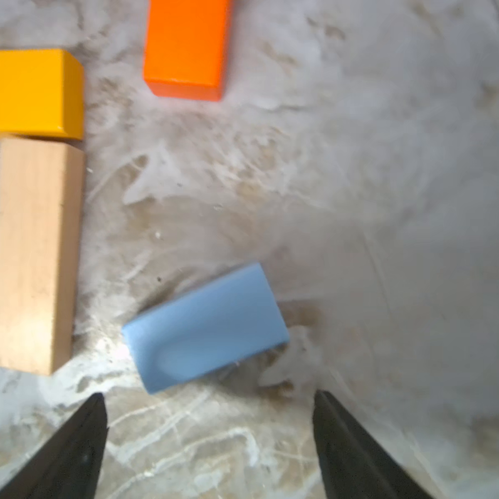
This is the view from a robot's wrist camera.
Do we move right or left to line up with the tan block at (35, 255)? left
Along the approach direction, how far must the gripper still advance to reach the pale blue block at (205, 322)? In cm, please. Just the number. 2.1
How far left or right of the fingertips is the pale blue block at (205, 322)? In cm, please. left by 0.3
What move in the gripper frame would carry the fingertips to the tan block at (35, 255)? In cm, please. left by 7.3, up by 3.4, forward by 3.8
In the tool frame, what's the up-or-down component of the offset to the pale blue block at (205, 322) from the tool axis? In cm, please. up by 1.6
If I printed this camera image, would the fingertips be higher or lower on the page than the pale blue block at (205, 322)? lower
